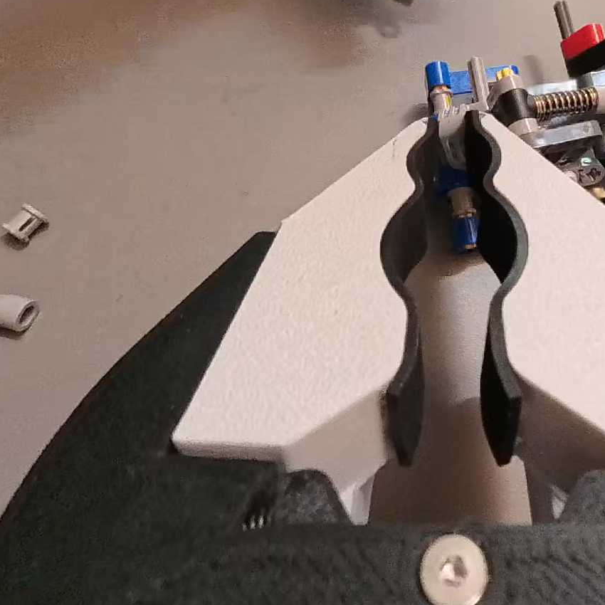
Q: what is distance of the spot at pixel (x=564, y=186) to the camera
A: 9.5 centimetres
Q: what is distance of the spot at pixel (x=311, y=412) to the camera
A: 7.3 centimetres
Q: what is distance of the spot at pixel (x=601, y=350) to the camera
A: 7.0 centimetres
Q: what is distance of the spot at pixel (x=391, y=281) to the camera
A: 8.6 centimetres
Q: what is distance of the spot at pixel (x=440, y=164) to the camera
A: 15.6 centimetres
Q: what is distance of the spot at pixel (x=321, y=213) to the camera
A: 10.0 centimetres
